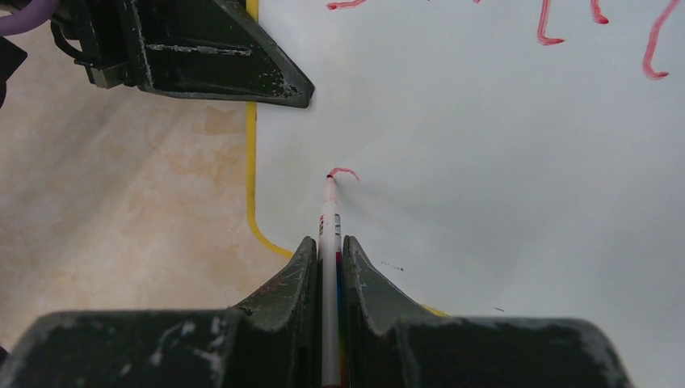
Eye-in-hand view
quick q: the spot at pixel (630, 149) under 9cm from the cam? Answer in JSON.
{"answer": false}
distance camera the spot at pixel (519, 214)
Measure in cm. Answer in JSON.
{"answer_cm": 17.5}
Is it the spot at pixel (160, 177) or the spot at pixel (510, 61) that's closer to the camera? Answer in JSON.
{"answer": "spot at pixel (510, 61)"}
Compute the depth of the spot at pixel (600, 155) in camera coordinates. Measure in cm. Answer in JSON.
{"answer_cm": 14.7}
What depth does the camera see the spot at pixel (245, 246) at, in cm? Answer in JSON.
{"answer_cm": 27.9}
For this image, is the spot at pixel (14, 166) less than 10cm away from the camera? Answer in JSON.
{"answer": false}
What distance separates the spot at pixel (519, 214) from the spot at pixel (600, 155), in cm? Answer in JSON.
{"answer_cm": 4.4}
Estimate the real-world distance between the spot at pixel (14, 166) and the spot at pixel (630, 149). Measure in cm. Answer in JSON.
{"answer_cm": 45.2}
